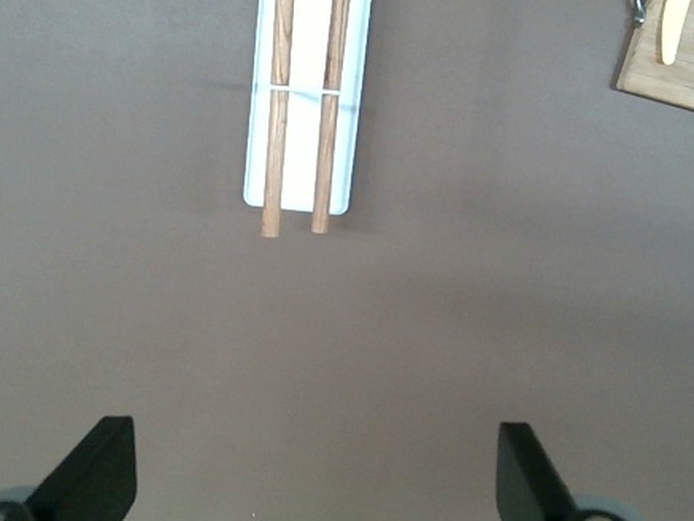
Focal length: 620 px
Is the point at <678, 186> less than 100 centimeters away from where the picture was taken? yes
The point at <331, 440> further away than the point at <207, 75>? yes
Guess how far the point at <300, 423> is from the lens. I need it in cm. The estimated depth of the point at <300, 423> from the camera is 69.5 centimeters.
